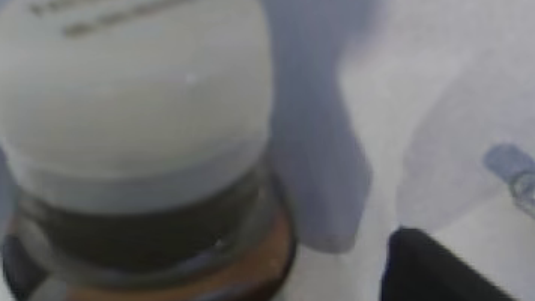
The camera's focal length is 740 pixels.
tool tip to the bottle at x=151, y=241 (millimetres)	45
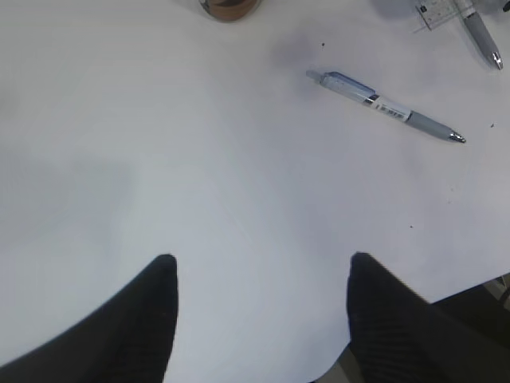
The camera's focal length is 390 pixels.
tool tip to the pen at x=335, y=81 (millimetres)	264
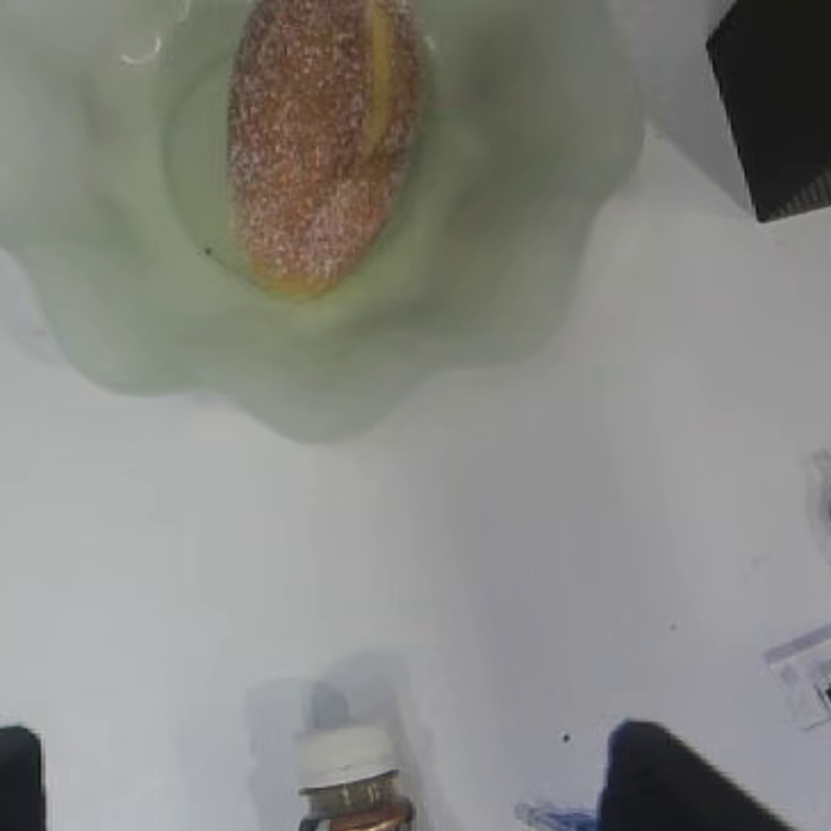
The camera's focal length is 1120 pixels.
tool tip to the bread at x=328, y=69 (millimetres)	278
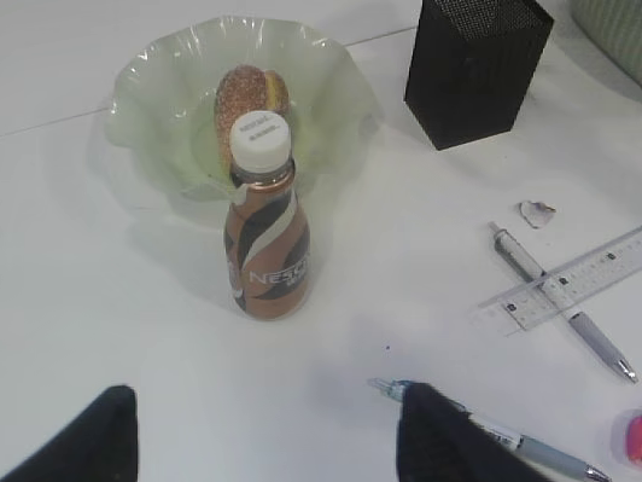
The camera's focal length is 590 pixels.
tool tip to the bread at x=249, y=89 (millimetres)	396
